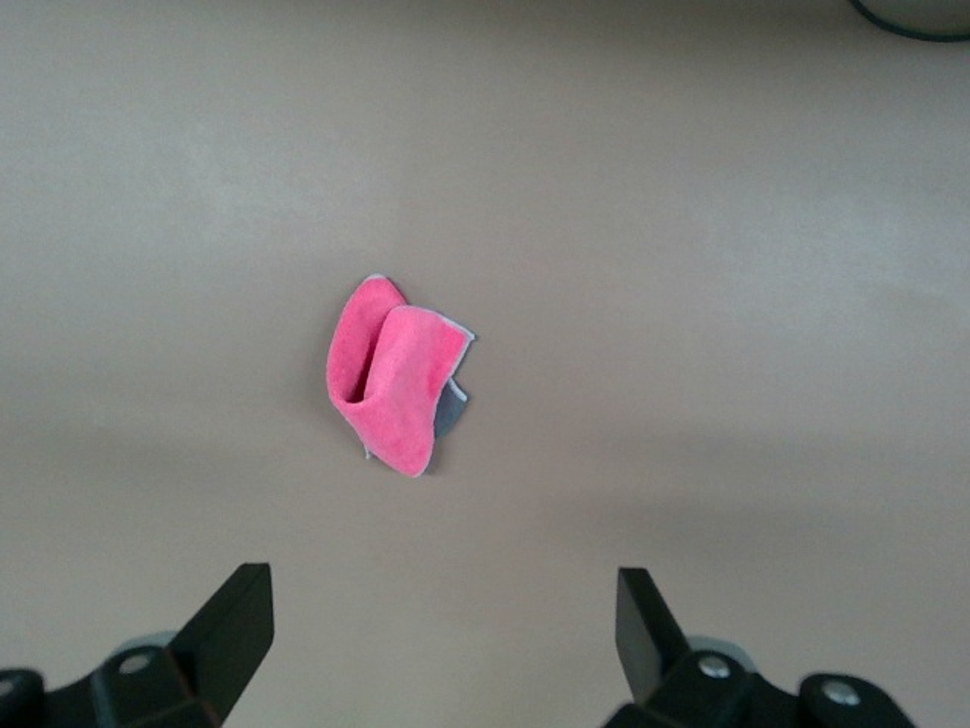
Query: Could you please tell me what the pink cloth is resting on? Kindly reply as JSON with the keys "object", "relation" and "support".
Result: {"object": "pink cloth", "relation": "on", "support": "plain greyish-beige surface"}
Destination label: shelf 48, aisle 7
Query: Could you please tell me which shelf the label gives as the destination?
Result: Shelf 48
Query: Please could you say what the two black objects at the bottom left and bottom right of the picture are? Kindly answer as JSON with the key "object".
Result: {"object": "gripper fingers"}
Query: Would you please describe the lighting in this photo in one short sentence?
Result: The lighting is soft and slightly dim, with faint shadows and gentle glare on the surface.
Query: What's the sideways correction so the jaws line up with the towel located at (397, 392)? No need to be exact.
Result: Around 0.07 m to the left.
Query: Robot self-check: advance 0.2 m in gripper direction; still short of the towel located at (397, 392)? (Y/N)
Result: Y
